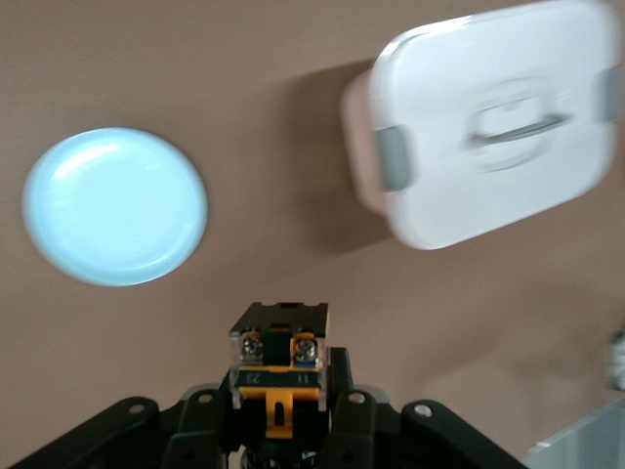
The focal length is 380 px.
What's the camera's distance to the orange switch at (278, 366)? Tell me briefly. I'd say 116 millimeters.
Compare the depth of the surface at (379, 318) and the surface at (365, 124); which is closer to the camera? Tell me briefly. Going with the surface at (365, 124).
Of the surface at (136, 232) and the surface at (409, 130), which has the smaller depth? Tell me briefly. The surface at (409, 130) is the nearer one.
